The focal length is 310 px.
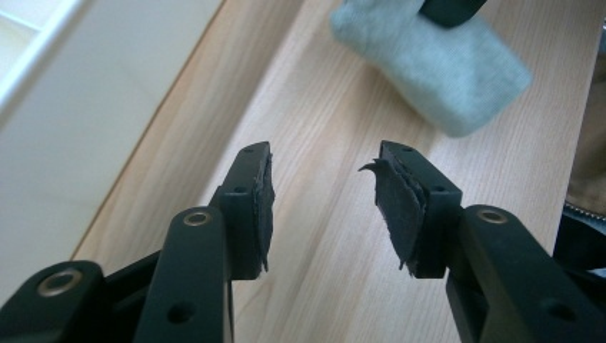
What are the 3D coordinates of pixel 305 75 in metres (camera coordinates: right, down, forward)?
(0.001, -0.055, 0.175)

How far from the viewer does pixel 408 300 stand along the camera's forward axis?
14.8 centimetres

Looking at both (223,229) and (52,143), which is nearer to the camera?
(223,229)

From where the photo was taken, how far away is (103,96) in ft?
0.39

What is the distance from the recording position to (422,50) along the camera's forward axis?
0.13 meters

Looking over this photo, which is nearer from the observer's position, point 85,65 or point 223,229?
point 223,229

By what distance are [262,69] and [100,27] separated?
0.279ft

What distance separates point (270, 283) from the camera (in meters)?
0.15

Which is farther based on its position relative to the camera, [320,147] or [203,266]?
[320,147]

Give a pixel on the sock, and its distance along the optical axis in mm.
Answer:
(430, 67), 129 mm

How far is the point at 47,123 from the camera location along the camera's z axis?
100mm

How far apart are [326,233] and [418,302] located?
2.14 inches

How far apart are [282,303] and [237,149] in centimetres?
8.0

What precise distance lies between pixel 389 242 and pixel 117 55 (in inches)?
5.65

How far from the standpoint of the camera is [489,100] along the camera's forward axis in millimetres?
130

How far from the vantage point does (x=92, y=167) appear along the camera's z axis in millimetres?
130

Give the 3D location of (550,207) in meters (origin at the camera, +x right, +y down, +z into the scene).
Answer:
(0.131, 0.019, 0.162)

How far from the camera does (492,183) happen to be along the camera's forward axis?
16.4 centimetres
